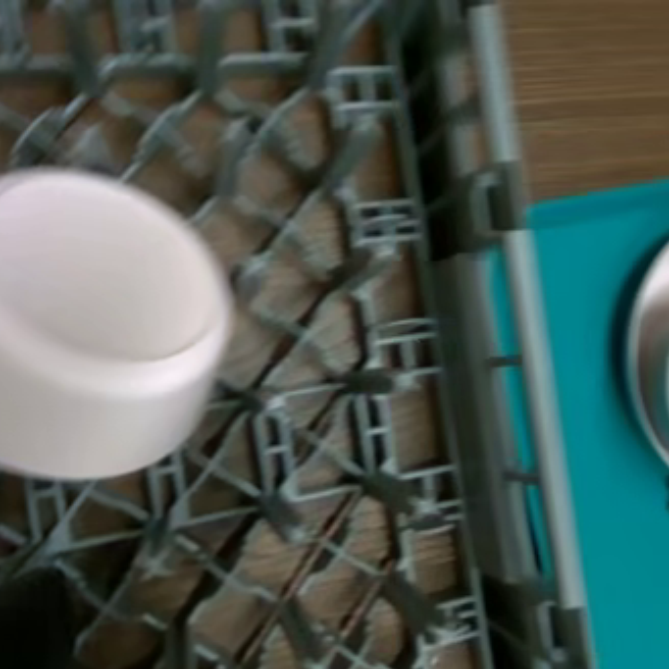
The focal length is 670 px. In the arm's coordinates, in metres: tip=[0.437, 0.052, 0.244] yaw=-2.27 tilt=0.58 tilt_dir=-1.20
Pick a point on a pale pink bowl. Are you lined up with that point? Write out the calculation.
Pale pink bowl: pixel (56, 323)
Going straight down, the gripper lands at: (242, 459)
Gap right in the picture ≈ -0.070 m
Gap up in the picture ≈ 0.054 m
Picture right, in the arm's axes = (cos(yaw), sin(yaw)) = (cos(-2.27), sin(-2.27)) = (-0.644, -0.765)
Picture up, in the arm's axes = (-sin(yaw), cos(yaw)) = (0.765, -0.644)
Move = gap right × picture right + gap up × picture up = -0.070 × (-0.644, -0.765) + 0.054 × (0.765, -0.644) = (0.086, 0.019) m
Target = tip + move = (0.437, 0.052) + (0.086, 0.019) = (0.523, 0.071) m
Length of the move = √(0.086² + 0.019²) = 0.088 m
Lined up (within 0.02 m)? 0.088 ≥ 0.02, so no
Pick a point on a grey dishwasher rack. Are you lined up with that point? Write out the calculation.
Grey dishwasher rack: pixel (441, 266)
Going straight down, the gripper lands at: (242, 459)
Gap right in the picture ≈ 0.092 m
Gap up in the picture ≈ 0.097 m
Picture right, in the arm's axes = (cos(yaw), sin(yaw)) = (cos(-2.27), sin(-2.27)) = (-0.644, -0.765)
Picture up, in the arm's axes = (-sin(yaw), cos(yaw)) = (0.765, -0.644)
Move = gap right × picture right + gap up × picture up = 0.092 × (-0.644, -0.765) + 0.097 × (0.765, -0.644) = (0.015, -0.133) m
Target = tip + move = (0.437, 0.052) + (0.015, -0.133) = (0.452, -0.081) m
Length of the move = √(0.015² + (-0.133)²) = 0.134 m
Lined up (within 0.02 m)? 0.134 ≥ 0.02, so no
